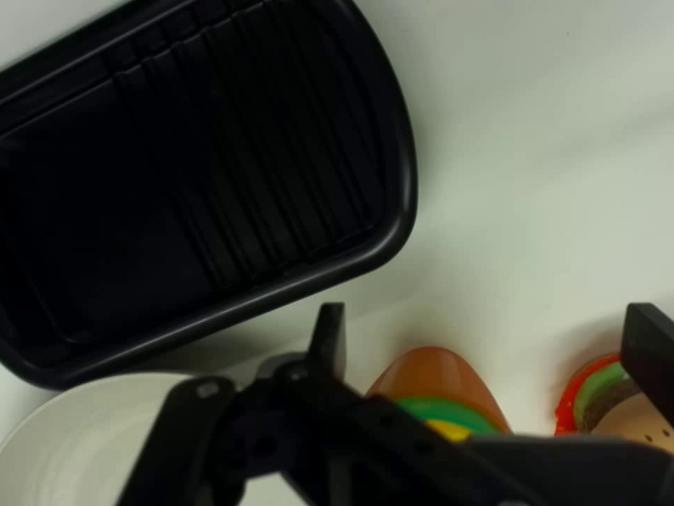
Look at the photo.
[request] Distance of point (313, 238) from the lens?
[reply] Maybe 0.269m.
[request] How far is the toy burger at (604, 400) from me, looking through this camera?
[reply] Approximately 0.217m.
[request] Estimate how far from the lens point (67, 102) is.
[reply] Roughly 0.277m.
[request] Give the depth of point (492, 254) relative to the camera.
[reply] Estimated at 0.254m.
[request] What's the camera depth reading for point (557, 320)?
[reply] Approximately 0.255m.
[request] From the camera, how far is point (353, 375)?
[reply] Somewhere near 0.284m.
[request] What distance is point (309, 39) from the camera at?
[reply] Looks like 0.247m.
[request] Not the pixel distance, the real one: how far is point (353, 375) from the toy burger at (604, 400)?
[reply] I'd say 0.127m.
